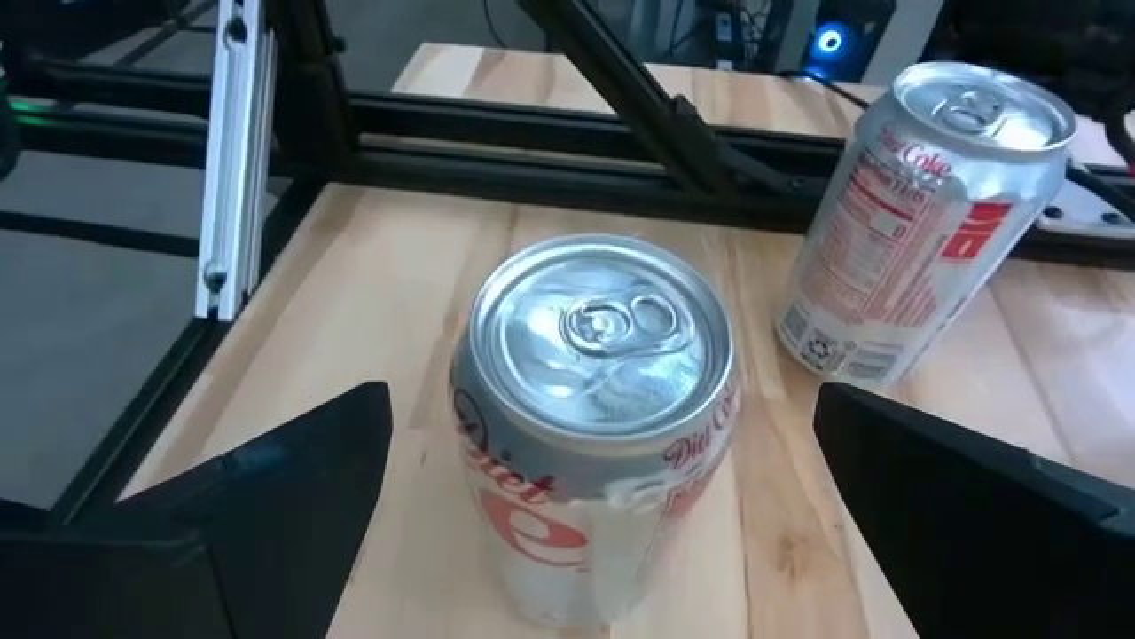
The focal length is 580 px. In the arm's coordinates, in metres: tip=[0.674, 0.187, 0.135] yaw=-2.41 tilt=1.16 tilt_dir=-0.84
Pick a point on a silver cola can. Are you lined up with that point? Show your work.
Silver cola can: at (594, 418)
Spot straight below the gripper: (619, 413)
Error right in the image ≈ -0.005 m
Error up in the image ≈ -0.004 m
Image right, in the arm's axes = (cos(yaw), sin(yaw)) = (cos(-2.41), sin(-2.41)) = (-0.744, -0.668)
Image up, in the arm's axes = (-sin(yaw), cos(yaw)) = (0.668, -0.744)
Move = error right × image right + error up × image up = -0.005 × (-0.744, -0.668) + (-0.004) × (0.668, -0.744) = (0.001, 0.006) m
New position = tip + move = (0.674, 0.187) + (0.001, 0.006) = (0.675, 0.193) m
Distance to move = √(0.001² + 0.006²) = 0.006 m
Lined up (within 0.02 m)? 0.006 < 0.02, so yes
